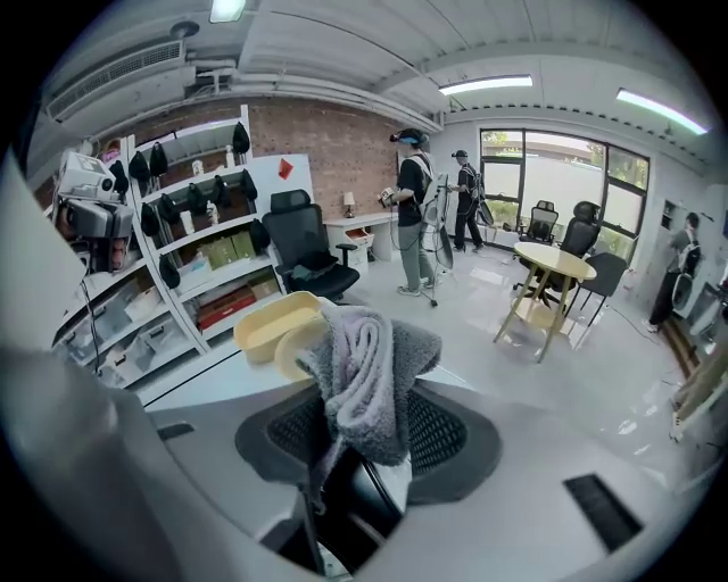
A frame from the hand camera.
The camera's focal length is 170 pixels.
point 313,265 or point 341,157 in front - point 313,265
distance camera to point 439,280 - 2.2 metres
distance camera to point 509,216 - 3.0 metres
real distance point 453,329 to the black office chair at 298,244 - 1.6 metres
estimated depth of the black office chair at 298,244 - 1.5 metres
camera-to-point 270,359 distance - 0.3 metres
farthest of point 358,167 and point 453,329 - point 358,167
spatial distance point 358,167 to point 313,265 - 2.1 metres
